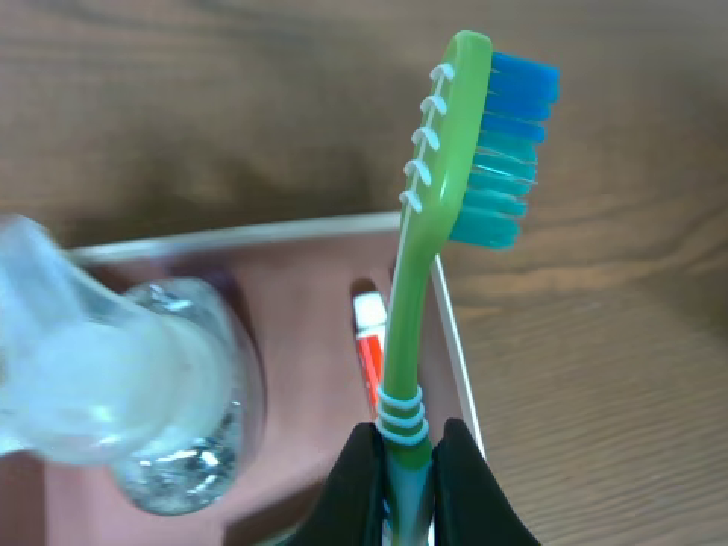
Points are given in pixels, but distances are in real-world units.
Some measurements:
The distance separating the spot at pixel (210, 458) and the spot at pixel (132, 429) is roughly 0.06 m.
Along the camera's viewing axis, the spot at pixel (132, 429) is 0.11 m out.
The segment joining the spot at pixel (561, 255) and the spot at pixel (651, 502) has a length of 0.16 m.
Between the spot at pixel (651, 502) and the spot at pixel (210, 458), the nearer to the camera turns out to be the spot at pixel (210, 458).
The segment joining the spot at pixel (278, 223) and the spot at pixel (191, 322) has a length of 0.14 m.
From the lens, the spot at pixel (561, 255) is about 0.31 m away.
